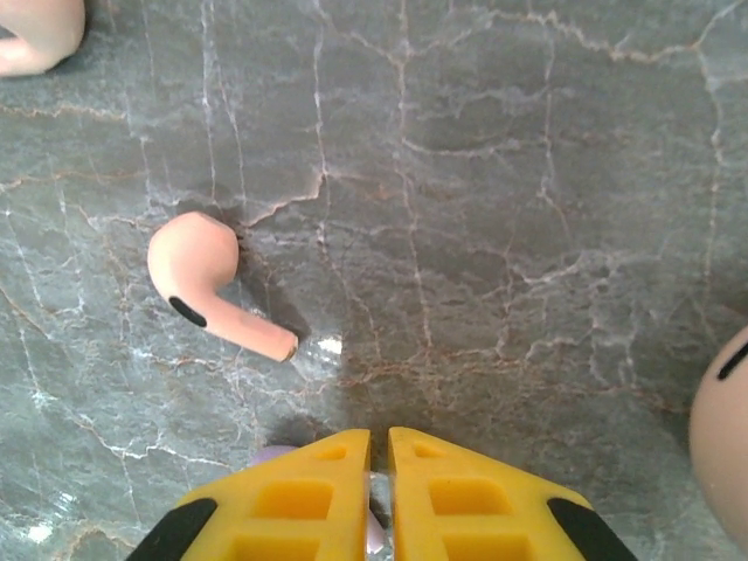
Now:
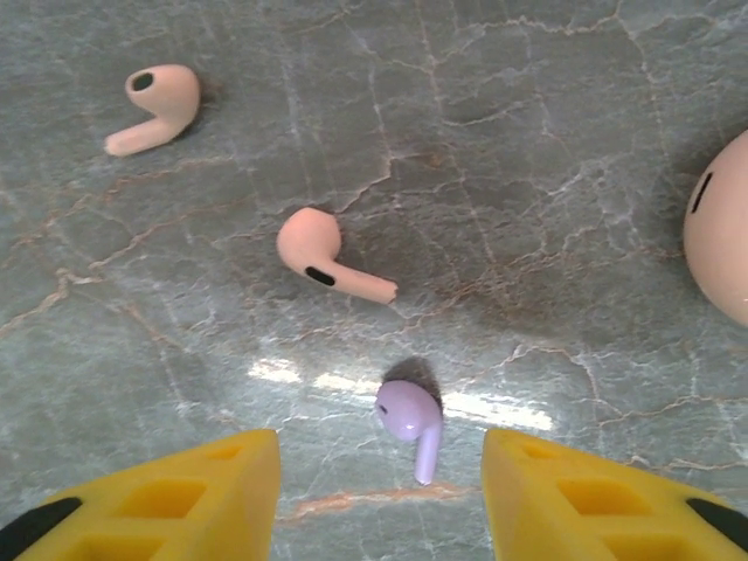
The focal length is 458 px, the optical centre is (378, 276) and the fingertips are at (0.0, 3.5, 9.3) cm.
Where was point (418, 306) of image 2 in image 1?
[324, 371]
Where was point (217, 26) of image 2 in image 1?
out of view
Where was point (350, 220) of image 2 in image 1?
[257, 240]
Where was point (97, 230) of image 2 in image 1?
out of view
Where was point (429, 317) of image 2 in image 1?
[335, 387]
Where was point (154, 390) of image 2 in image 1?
[10, 370]
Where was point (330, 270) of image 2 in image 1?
[202, 307]
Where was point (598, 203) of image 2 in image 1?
[590, 313]
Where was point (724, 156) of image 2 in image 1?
out of view
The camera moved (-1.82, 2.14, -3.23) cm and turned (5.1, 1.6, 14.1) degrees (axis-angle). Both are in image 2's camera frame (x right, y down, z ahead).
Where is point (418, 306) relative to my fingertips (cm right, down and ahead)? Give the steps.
Same point in image 1: (324, 371)
Lens distortion: small
With the camera's turn undone = (324, 371) rotated by (-5.1, -1.6, -14.1) degrees = (340, 427)
Disparity in y = 427 - 306 = 121 px
Pixels from centre = 427 - 276 = 151 px
Depth = (focal length * move down - pixels from centre * move ahead) / disparity = (458 * 2.14 - 151 * (-3.23)) / 121 = (980.12 - (-487.73)) / 121 = 1467.85 / 121 = 12.1 cm
Right of the camera = (x - centre x) * depth / focal length = (418 - 378) * 12.1 / 458 = 1.1 cm
Down from the camera = (y - centre y) * depth / focal length = (306 - 276) * 12.1 / 458 = 0.8 cm
Offset = (right, down, depth) - fingertips = (1.1, 0.8, 12.1) - (0.0, 3.5, 9.3) = (1.1, -2.7, 2.8) cm
Would closing now pinch that exact spot? no
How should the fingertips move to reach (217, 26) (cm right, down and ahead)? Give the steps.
Same point in image 1: out of view, so can't triangulate
Estimated depth ≈ 11.2 cm
Right of the camera = (x - centre x) * depth / focal length = (217 - 378) * 11.2 / 458 = -3.9 cm
Down from the camera = (y - centre y) * depth / focal length = (26 - 276) * 11.2 / 458 = -6.1 cm
Offset = (right, down, depth) - fingertips = (-3.9, -6.1, 11.2) - (0.0, 3.5, 9.3) = (-3.9, -9.6, 1.9) cm
Would closing now pinch that exact spot? no
